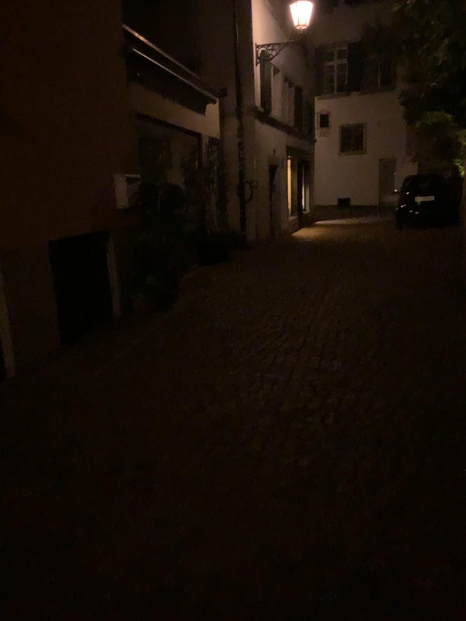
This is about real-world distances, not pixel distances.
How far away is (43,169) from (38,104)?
528mm

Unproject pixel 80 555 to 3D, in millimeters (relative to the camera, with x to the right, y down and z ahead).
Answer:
(-613, 1017, 2082)

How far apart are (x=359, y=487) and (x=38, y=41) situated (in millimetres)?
4152

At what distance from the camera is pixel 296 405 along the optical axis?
3.45 metres

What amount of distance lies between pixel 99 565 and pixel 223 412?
146 cm

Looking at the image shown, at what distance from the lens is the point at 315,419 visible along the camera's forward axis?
10.6ft

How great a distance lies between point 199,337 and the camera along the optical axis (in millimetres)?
4988

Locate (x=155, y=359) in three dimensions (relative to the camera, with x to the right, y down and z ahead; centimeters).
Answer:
(-65, 47, 441)

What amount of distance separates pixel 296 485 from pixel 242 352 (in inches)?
82.2

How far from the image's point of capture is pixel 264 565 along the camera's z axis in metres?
2.02

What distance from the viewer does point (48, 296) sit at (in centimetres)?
438

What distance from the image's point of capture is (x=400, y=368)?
4000 millimetres

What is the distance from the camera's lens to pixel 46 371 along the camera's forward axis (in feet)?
13.6

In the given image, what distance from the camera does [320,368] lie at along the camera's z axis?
410 centimetres

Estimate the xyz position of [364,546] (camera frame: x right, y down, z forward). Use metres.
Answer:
(0.54, 0.98, 2.09)

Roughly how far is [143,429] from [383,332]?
274cm

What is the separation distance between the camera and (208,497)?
8.07ft

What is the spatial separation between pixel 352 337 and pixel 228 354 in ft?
4.01
